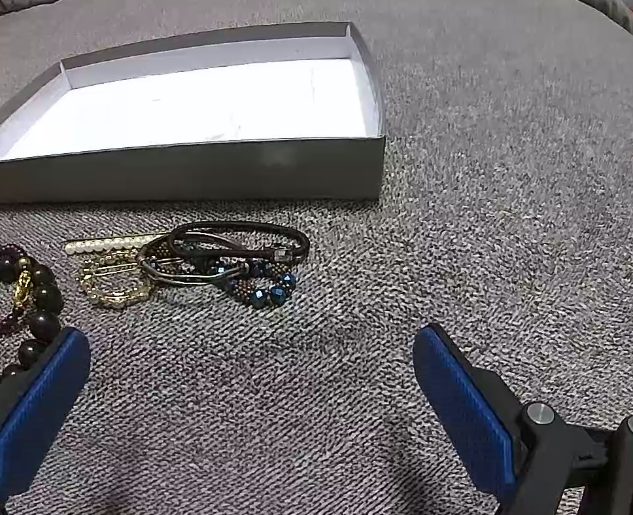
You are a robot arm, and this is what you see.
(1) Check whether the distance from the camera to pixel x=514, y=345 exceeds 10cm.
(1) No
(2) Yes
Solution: 2
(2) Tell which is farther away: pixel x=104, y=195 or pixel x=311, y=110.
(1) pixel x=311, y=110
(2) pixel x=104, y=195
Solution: 1
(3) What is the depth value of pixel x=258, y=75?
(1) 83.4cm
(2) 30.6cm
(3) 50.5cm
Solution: 2
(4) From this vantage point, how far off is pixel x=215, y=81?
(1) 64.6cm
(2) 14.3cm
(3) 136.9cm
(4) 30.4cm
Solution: 4
